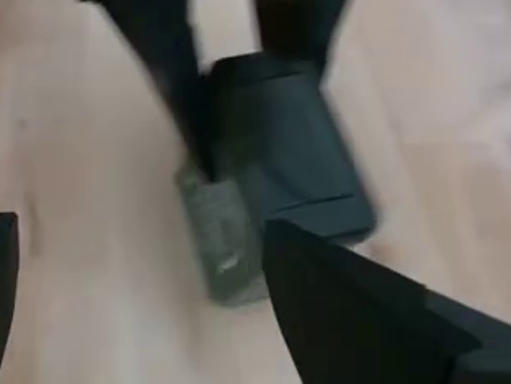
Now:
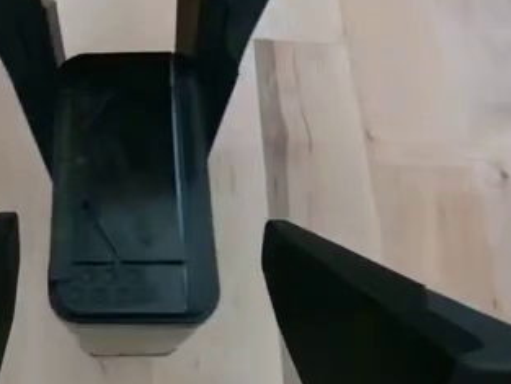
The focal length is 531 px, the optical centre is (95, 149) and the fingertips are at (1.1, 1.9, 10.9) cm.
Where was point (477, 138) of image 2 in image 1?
[488, 114]
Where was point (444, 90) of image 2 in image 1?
[452, 74]
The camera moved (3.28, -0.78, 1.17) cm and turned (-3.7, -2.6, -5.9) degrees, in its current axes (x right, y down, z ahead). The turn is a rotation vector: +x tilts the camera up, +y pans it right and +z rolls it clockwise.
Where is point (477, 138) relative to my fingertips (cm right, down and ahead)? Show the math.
Match in image 1: (488, 114)
Lens distortion: small
Without the rotation = (488, 114) rotated by (3.7, 2.6, 5.9) degrees = (532, 121)
Shift in x = 532 − 477 = 55 px
Pixels from centre = 532 − 95 = 437 px
Depth = (focal length × move right − pixels from centre × move ahead) ÷ shift = (531 × 3.28 − 437 × 1.17) ÷ 55 = (1741.68 − 511.29) ÷ 55 = 1230.39 ÷ 55 = 22.4 cm
Right of the camera ≈ 16.3 cm
Down from the camera ≈ -0.5 cm
From the fingertips = (right, down, depth) − fingertips = (16.3, -0.5, 22.4) − (1.1, 1.9, 10.9) = (15.2, -2.4, 11.5) cm
Would closing now pinch that exact spot? no
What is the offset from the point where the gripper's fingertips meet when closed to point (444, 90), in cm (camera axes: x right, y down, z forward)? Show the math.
Match in image 1: (452, 74)
Lens distortion: small
Without the rotation = (452, 74) rotated by (3.7, 2.6, 5.9) degrees = (500, 76)
Shift in x = 500 − 444 = 56 px
Pixels from centre = 500 − 95 = 405 px
Depth = (focal length × move right − pixels from centre × move ahead) ÷ shift = (531 × 3.28 − 405 × 1.17) ÷ 56 = (1741.68 − 473.85) ÷ 56 = 1267.83 ÷ 56 = 22.6 cm
Right of the camera ≈ 15.0 cm
Down from the camera ≈ -2.5 cm
From the fingertips = (right, down, depth) − fingertips = (15.0, -2.5, 22.6) − (1.1, 1.9, 10.9) = (13.9, -4.4, 11.7) cm
Would closing now pinch that exact spot? no
